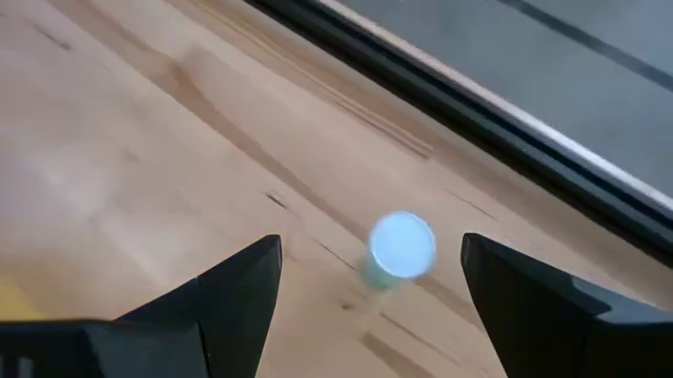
distance from camera to the white cap @ (403,248) ... 5.3 inches
the white cap @ (403,248) lateral offset from jaws ... Right 0.5 inches
Camera frame vertical offset sign from the tool axis for the white cap @ (403,248) ... Down
